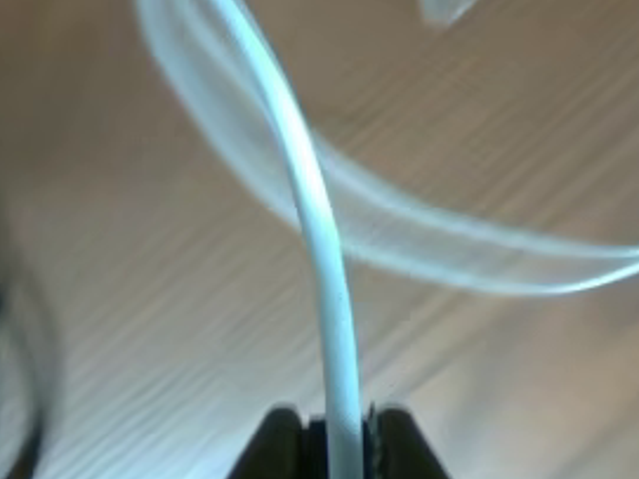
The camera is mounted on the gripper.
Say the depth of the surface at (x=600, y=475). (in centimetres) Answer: about 28.9 cm
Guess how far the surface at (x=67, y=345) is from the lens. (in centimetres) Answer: about 23.0 cm
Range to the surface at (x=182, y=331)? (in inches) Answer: about 9.5 in
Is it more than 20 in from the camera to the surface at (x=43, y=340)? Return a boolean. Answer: false
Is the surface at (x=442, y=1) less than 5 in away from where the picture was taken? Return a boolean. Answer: false
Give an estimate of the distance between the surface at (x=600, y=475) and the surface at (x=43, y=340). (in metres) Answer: about 0.203 m
